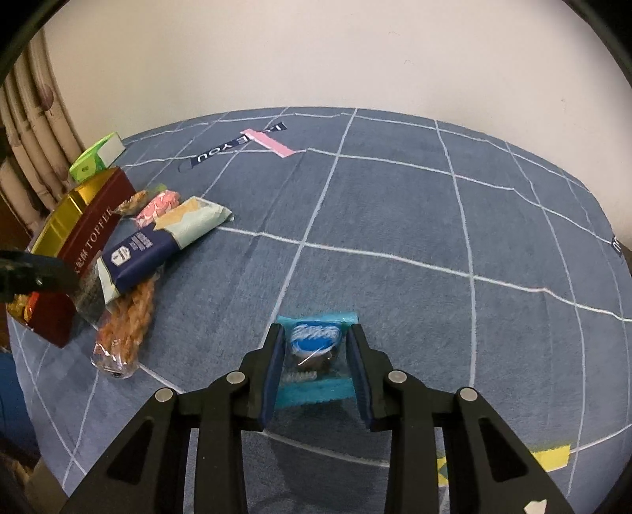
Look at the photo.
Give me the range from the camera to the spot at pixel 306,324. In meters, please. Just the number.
0.113
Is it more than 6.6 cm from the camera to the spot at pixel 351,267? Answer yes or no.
Yes
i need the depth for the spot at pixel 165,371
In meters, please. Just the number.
0.126
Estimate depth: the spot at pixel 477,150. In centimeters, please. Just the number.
24.2
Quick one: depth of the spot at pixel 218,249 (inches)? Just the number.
7.1
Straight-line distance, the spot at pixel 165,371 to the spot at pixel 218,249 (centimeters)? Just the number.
9.9
